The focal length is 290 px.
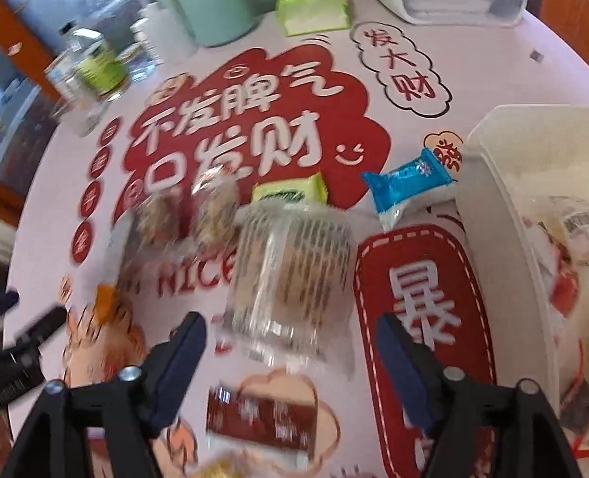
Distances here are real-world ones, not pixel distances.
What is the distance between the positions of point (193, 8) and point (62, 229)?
396mm

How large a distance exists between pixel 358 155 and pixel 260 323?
0.168m

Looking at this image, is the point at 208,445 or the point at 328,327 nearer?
the point at 328,327

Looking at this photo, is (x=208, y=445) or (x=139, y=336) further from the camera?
(x=139, y=336)

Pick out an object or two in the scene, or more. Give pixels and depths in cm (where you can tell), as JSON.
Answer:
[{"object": "white bin", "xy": [505, 208], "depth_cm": 11.9}, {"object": "clear bag", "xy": [290, 278]}]

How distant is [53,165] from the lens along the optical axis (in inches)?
16.60

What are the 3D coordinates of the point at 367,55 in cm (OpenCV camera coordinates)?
(9.2, -23.0, 29.7)

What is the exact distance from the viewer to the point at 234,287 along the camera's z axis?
18.3 centimetres

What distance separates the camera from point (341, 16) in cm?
31.1

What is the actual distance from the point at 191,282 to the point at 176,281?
0.017 metres

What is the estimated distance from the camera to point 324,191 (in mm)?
226

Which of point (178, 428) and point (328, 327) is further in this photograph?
point (178, 428)

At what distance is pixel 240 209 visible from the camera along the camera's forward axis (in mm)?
223

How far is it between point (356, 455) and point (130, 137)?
461 mm

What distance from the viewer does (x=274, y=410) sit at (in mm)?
178

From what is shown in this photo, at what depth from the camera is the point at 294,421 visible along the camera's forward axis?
0.173 meters

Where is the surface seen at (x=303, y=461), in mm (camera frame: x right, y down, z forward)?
(7, 157, 157)

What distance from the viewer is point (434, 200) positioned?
205mm
